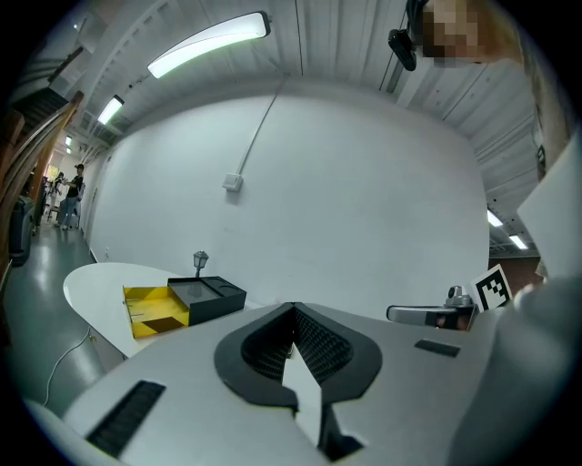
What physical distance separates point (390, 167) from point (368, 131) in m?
0.29

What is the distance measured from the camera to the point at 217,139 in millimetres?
802

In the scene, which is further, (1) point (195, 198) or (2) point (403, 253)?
(1) point (195, 198)

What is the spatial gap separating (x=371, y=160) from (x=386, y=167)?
92mm

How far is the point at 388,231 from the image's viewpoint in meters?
0.60

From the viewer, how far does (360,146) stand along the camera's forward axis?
67.5cm

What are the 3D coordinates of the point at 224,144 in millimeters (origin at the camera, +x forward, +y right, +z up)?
(786, -452, 611)

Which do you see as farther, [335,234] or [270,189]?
[270,189]

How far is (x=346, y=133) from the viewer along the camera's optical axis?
696 millimetres

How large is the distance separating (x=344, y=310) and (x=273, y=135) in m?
1.06

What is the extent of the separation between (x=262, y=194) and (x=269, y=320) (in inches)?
27.14

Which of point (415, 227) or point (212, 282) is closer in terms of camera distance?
point (212, 282)

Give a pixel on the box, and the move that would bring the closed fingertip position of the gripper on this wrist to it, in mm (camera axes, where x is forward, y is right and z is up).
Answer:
(207, 299), offset (266, -273, -160)

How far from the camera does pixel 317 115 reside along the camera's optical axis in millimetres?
737

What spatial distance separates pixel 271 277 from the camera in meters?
0.64

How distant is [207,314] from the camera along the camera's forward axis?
1.230 feet

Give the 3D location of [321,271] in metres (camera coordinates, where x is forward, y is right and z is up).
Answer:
(0.618, 0.145, -0.178)

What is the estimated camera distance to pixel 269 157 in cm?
72.8
